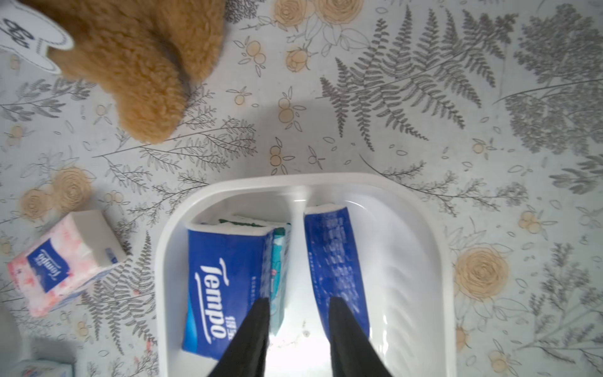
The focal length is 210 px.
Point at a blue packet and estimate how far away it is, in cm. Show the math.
Pixel: (336, 274)
Edges: (311, 276), (360, 268)
Size in the image = sqrt((360 - 311)^2 + (276 - 268)^2) = 50 px
Physical size: about 3.0 cm
Depth = focal length * physical size / size in the image = 210 * 3.0 / 50 = 12.6 cm
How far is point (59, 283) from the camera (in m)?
0.167
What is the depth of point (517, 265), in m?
0.166
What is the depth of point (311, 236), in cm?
12.9
